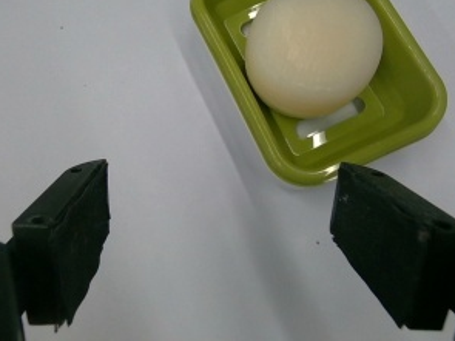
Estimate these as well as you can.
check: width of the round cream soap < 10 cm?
Yes
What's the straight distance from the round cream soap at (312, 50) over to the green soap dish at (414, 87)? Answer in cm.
6.0 cm
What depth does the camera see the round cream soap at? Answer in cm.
15.6 cm
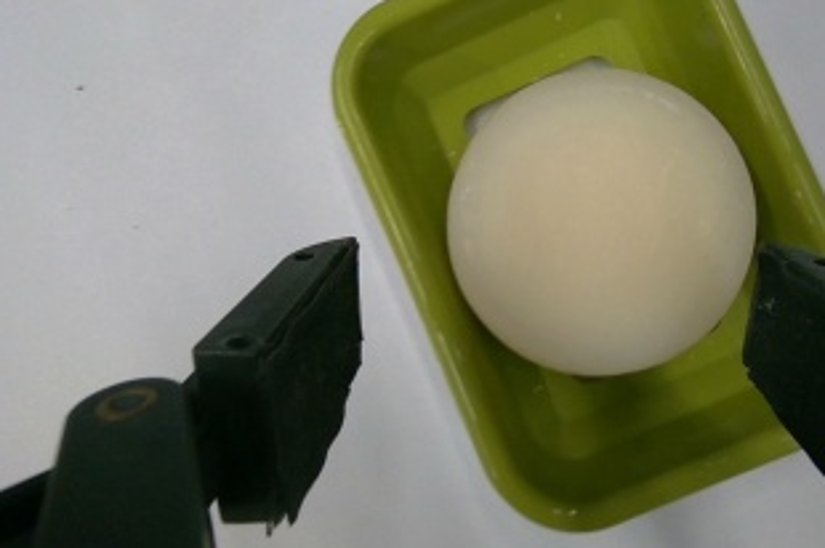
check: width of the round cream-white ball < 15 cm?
Yes
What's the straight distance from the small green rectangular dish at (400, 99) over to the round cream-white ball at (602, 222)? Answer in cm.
6.4 cm
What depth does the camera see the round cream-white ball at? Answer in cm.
11.6 cm
